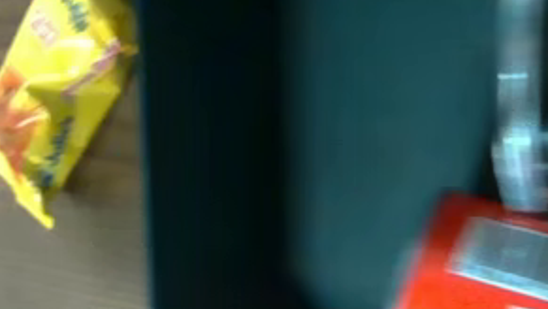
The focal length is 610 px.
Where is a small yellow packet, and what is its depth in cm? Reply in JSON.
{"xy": [64, 72], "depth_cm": 23.4}
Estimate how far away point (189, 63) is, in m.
0.172
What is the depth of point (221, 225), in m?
0.188
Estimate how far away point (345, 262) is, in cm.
21.5
